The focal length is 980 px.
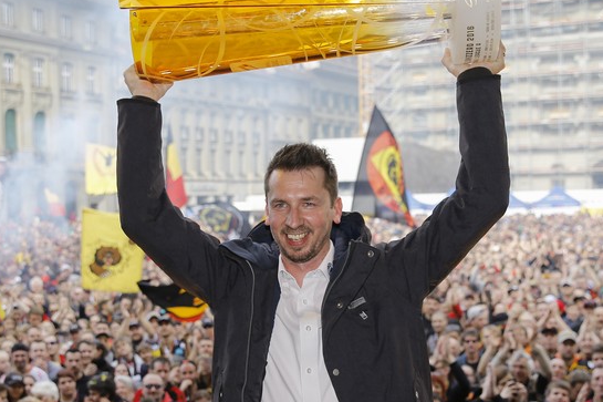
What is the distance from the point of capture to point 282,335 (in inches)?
107

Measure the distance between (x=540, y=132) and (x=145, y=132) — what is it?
5928 cm

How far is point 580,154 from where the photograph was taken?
5930cm

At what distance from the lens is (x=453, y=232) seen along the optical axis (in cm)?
268

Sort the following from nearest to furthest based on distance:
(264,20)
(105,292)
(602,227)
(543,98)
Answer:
(264,20)
(105,292)
(602,227)
(543,98)

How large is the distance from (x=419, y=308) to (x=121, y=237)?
32.1 ft

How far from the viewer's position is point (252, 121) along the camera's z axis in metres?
64.1

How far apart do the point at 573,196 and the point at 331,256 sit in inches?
1629

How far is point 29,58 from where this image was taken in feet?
166

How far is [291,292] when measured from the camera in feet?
9.03

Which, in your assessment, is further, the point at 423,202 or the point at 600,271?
the point at 423,202

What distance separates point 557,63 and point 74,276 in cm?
4588

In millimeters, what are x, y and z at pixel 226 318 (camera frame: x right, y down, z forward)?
(-213, 332, 2774)

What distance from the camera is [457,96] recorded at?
2711mm

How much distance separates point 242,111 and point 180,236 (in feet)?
196

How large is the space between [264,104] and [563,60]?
19840mm

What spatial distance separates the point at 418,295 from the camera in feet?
8.91

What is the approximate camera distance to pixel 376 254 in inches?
107

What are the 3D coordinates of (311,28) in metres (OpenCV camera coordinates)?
(0.03, -0.46, 2.64)

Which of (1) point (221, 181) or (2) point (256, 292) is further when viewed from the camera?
(1) point (221, 181)

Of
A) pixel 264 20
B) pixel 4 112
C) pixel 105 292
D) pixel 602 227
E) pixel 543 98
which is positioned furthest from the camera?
pixel 543 98

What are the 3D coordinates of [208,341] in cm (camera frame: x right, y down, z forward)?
(-97, 146, 1018)

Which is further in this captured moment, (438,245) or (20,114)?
(20,114)
